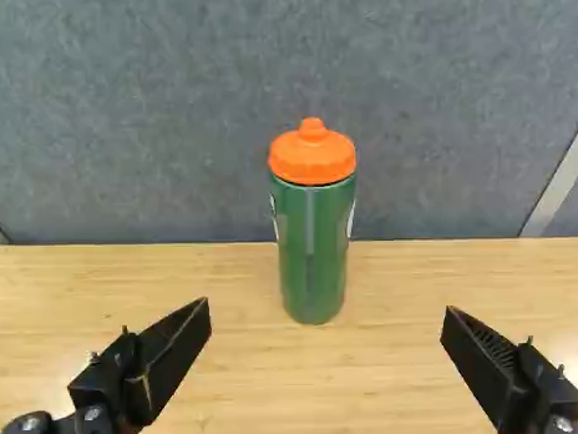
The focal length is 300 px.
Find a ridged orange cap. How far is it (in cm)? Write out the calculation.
Location: (312, 155)
Edges: (269, 151), (354, 151)
Size in pixels = 354 - 269 = 85 px
Real size ~ 6.4 cm
Depth = focal length * real size / size in pixels = 300 * 6.4 / 85 = 22.6 cm
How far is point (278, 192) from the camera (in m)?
0.234
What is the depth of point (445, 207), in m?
0.458
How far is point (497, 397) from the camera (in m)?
0.125
